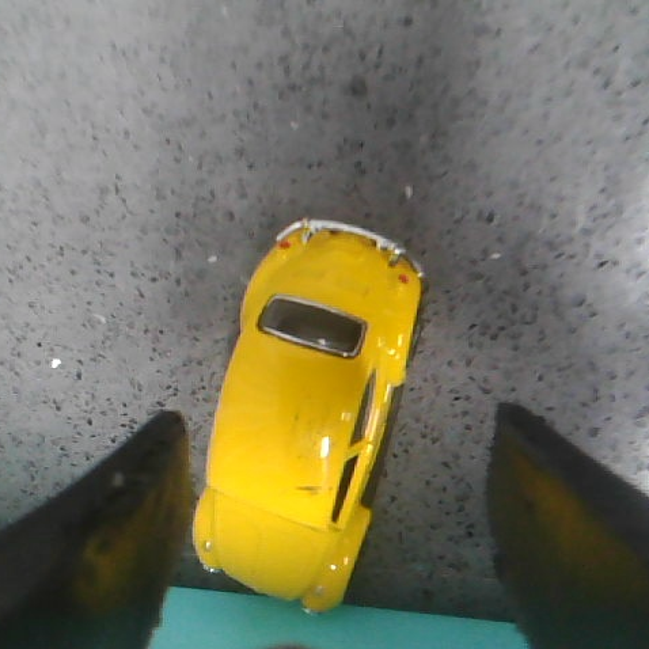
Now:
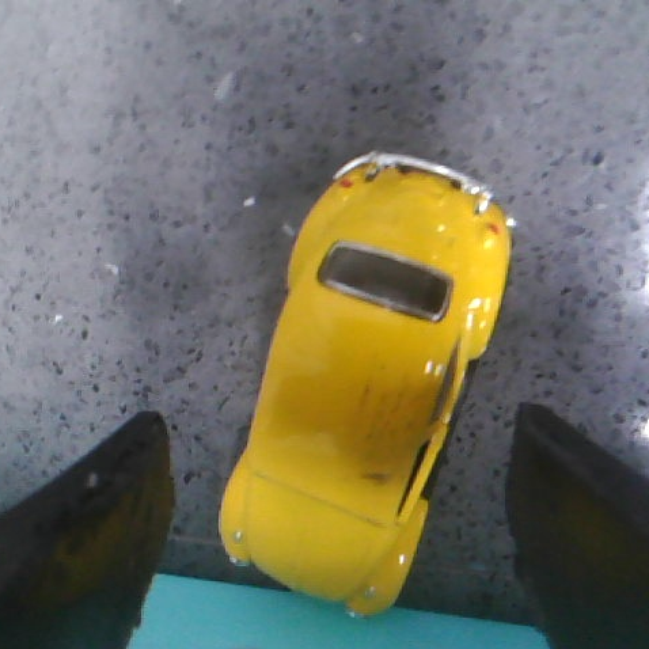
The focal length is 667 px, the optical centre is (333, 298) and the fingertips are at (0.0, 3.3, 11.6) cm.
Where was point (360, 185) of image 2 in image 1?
[296, 246]
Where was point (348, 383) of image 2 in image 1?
[282, 411]
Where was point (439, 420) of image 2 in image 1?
[363, 439]
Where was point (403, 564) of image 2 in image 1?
[347, 565]
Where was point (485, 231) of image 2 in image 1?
[396, 281]
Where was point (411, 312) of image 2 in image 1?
[331, 351]
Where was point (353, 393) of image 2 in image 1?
[286, 419]
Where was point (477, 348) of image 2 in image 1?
[393, 377]
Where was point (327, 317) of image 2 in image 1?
[266, 357]
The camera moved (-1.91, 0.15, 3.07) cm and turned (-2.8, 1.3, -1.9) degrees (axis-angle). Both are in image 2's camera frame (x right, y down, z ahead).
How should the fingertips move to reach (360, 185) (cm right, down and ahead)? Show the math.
In image 1: (296, 246)
Lens distortion: small
Corrected for the turn = (296, 246) rotated by (2.8, -1.3, 1.9) degrees = (283, 211)
Disparity in x = 283 - 360 = -77 px
Pixels from centre = 283 - 333 = -50 px
Depth = (focal length * move right - pixels from centre * move ahead) / disparity = (667 * (-1.91) - (-50) * 3.07) / (-77) = (-1273.97 - (-153.5)) / (-77) = -1120.47 / (-77) = 14.6 cm
Right of the camera = (x - centre x) * depth / focal length = (360 - 333) * 14.6 / 667 = 0.6 cm
Down from the camera = (y - centre y) * depth / focal length = (185 - 298) * 14.6 / 667 = -2.5 cm
Offset = (right, down, depth) - fingertips = (0.6, -2.5, 14.6) - (0.0, 3.3, 11.6) = (0.6, -5.8, 3.0) cm
Would the fingertips close on that exact spot? no
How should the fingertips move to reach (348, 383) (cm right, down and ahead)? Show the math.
In image 1: (282, 411)
Lens distortion: small
Corrected for the turn = (282, 411) rotated by (2.8, -1.3, 1.9) degrees = (264, 376)
Disparity in x = 264 - 348 = -84 px
Pixels from centre = 264 - 333 = -69 px
Depth = (focal length * move right - pixels from centre * move ahead) / disparity = (667 * (-1.91) - (-69) * 3.07) / (-84) = (-1273.97 - (-211.83)) / (-84) = -1062.14 / (-84) = 12.6 cm
Right of the camera = (x - centre x) * depth / focal length = (348 - 333) * 12.6 / 667 = 0.3 cm
Down from the camera = (y - centre y) * depth / focal length = (383 - 298) * 12.6 / 667 = 1.6 cm
Offset = (right, down, depth) - fingertips = (0.3, 1.6, 12.6) - (0.0, 3.3, 11.6) = (0.3, -1.7, 1.0) cm
Would the fingertips close on that exact spot? maybe
